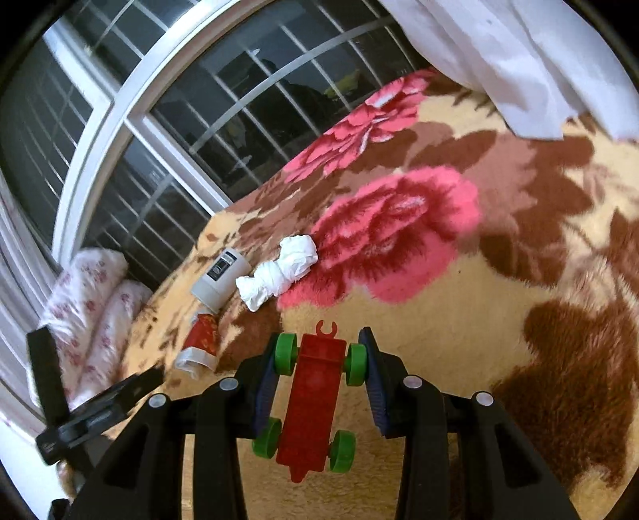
the crumpled white tissue at (280, 274) camera range:
9 inches
farthest of point (155, 326) and point (439, 326):
Point (155, 326)
the grey cylindrical container at (220, 278) depth value:
11 inches
the flowered blanket at (459, 340)–the crumpled white tissue at (280, 274) distance:
6 inches
range to the flowered blanket at (459, 340):
5 inches
measured depth of point (347, 362):
4 inches
